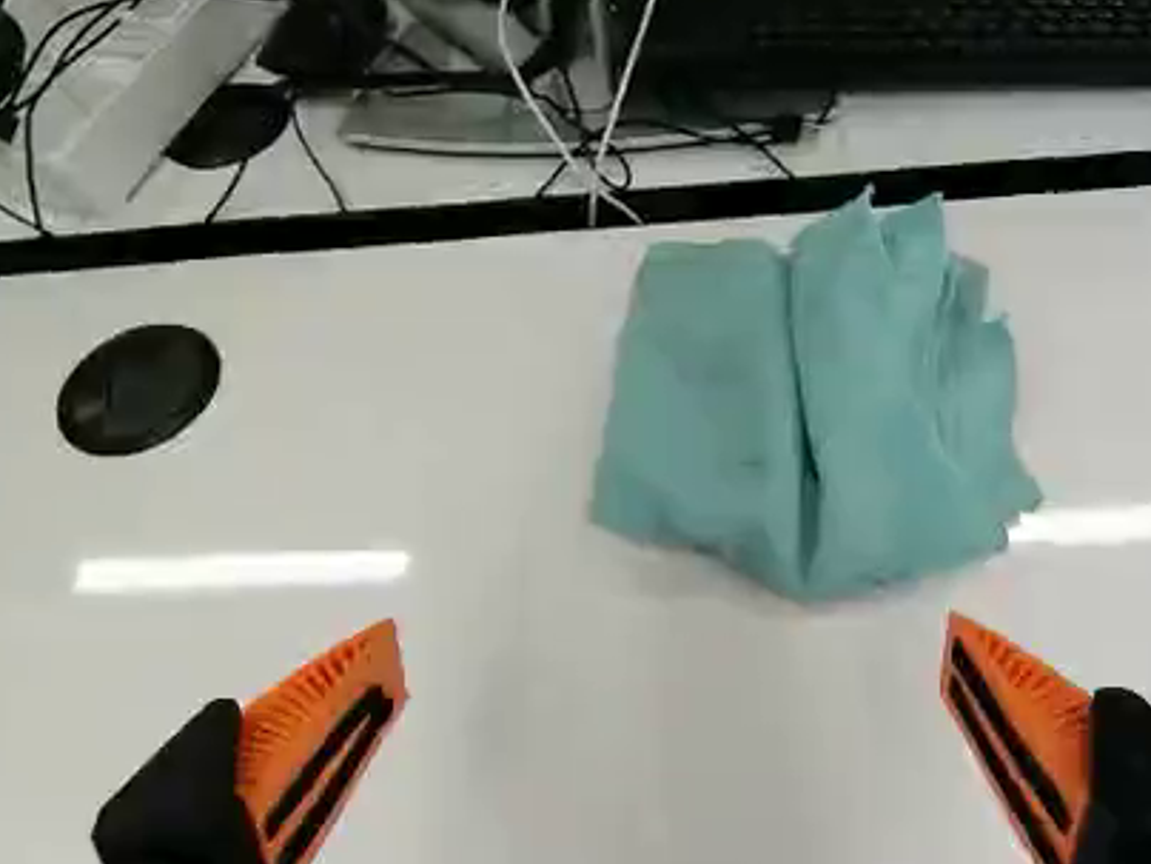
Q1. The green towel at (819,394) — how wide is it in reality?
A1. 218 millimeters

